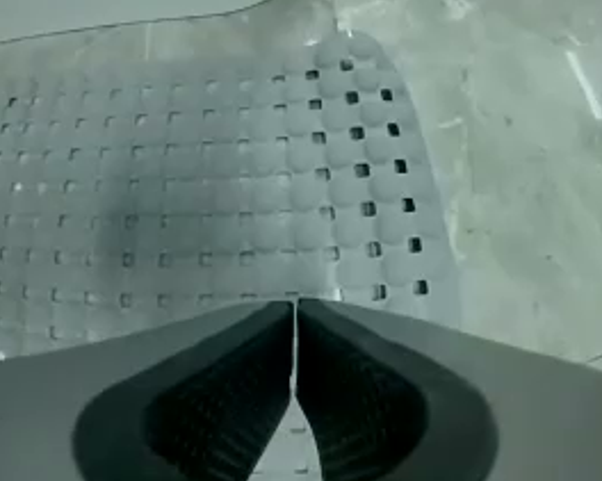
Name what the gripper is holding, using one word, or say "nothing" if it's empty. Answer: Nothing
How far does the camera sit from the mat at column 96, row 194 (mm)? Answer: 238 mm
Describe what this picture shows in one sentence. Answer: A two-fingered gripper is above a pale, bumpy mat with rows of small square holes, lying on a light, smooth surface.
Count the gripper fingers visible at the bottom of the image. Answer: Two fingers
